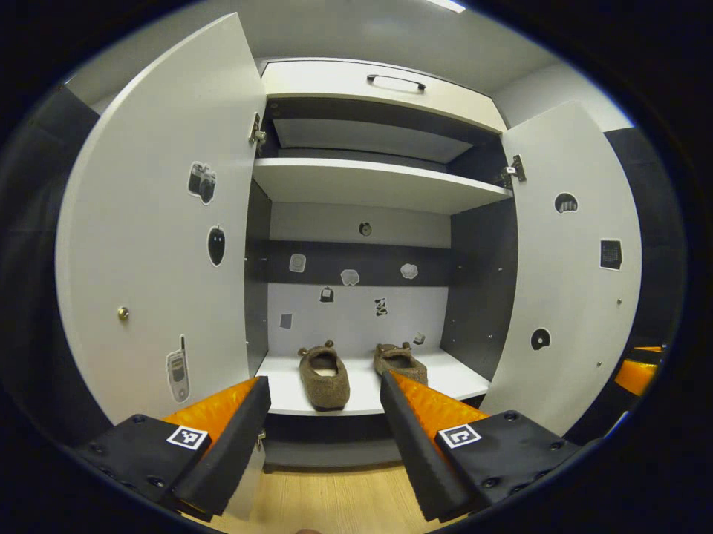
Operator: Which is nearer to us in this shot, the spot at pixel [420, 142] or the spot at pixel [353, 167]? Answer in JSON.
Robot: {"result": "spot at pixel [353, 167]"}
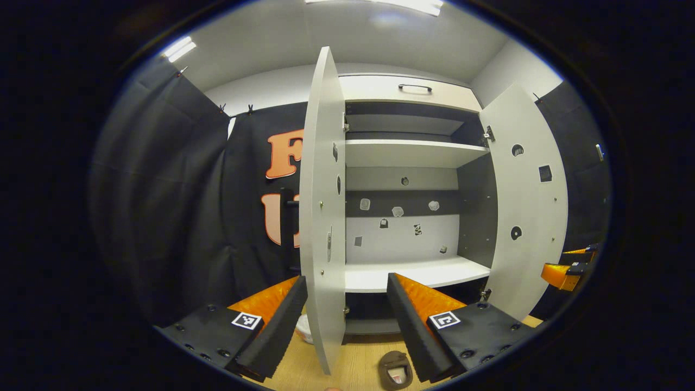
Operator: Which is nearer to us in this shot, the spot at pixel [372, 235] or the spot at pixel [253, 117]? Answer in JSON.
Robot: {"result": "spot at pixel [372, 235]"}
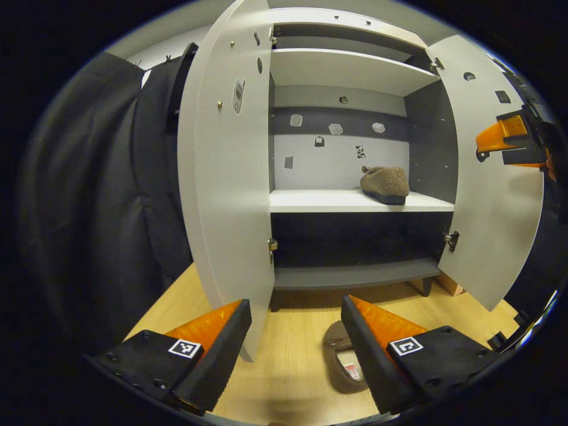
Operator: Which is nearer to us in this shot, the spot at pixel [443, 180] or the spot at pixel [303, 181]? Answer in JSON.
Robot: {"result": "spot at pixel [443, 180]"}
